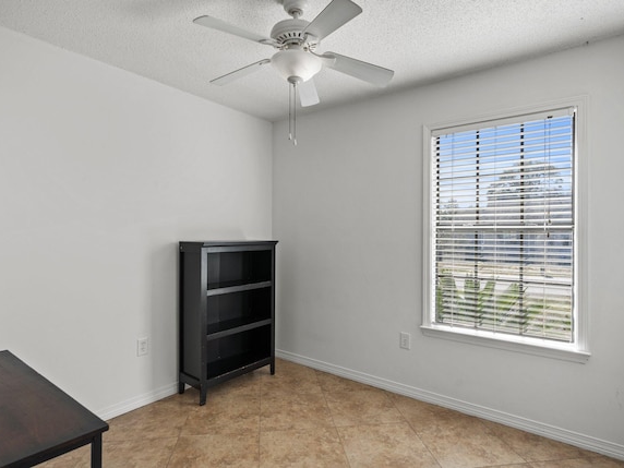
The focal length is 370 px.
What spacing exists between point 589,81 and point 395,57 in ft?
3.68

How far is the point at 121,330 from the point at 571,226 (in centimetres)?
298

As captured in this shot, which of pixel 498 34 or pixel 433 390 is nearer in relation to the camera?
pixel 498 34

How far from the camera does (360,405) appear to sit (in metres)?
2.75

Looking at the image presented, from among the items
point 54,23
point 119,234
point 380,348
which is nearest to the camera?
point 54,23

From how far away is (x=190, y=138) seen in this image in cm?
302

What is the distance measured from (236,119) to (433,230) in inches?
78.8

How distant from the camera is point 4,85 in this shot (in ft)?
6.63

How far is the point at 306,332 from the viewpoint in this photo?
11.7 feet

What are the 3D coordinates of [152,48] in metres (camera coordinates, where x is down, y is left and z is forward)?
(-1.13, 0.98, 2.26)

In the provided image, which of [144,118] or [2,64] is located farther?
[144,118]

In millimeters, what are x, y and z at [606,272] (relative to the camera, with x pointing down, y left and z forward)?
(217, -1669, 2185)

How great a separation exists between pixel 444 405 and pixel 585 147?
6.33 feet

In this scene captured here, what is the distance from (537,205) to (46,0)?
2953 millimetres

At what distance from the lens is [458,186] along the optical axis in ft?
9.00

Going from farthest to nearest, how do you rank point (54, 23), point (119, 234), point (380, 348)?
point (380, 348), point (119, 234), point (54, 23)

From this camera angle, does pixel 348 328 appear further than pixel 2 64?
Yes

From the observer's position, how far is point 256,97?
3.10 m

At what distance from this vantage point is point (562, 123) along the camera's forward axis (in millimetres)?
2338

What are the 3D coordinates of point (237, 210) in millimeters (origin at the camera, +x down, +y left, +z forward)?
(-223, 697, 3460)

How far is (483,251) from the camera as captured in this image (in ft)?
8.67

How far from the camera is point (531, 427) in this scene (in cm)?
240

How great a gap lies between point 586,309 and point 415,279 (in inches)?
41.4
